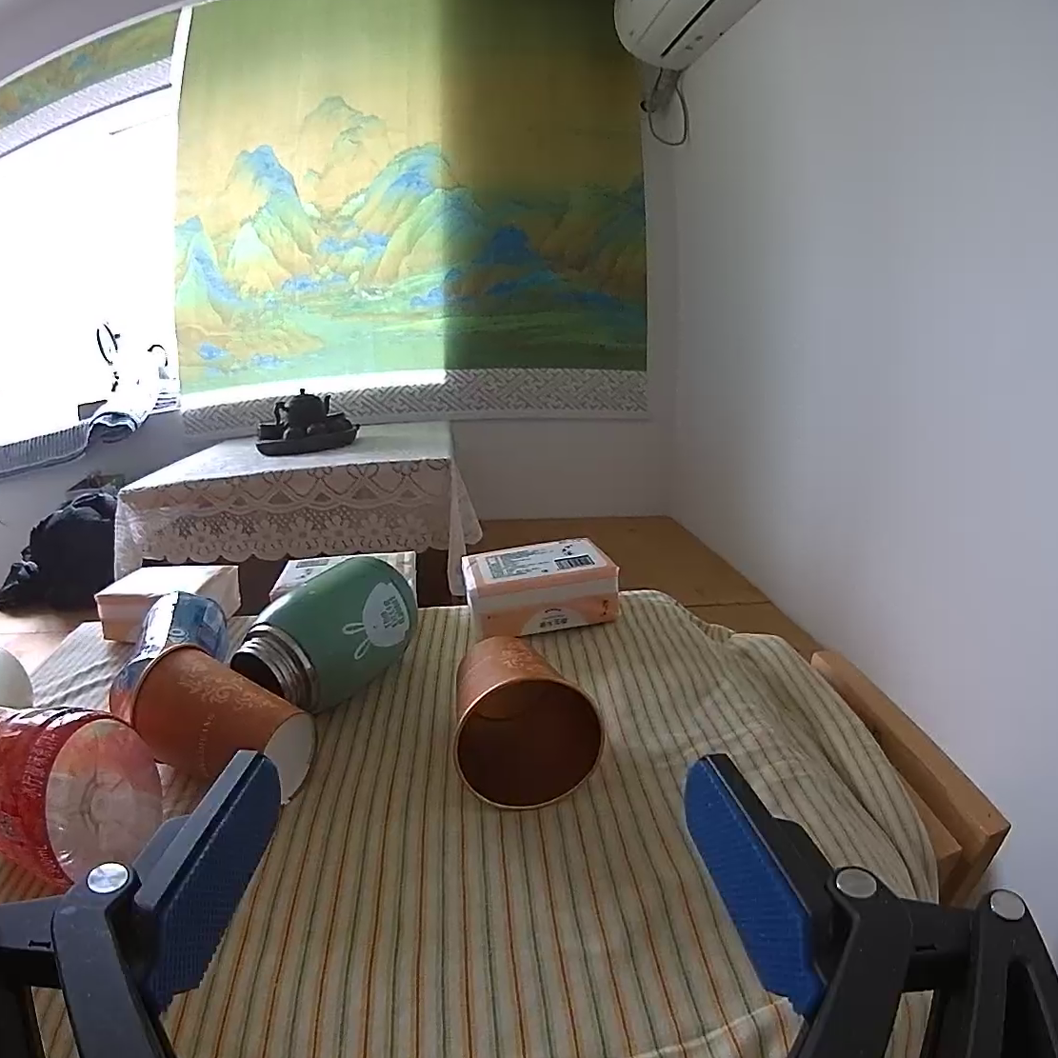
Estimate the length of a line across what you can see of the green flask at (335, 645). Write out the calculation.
Real size ≈ 7.3 cm
Edge pixels: (294, 589), (364, 684)
Size in pixels = sqrt((364 - 294)^2 + (684 - 589)^2) = 118 px
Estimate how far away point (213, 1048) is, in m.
0.150
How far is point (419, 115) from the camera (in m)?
1.326
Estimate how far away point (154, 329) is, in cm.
204.7
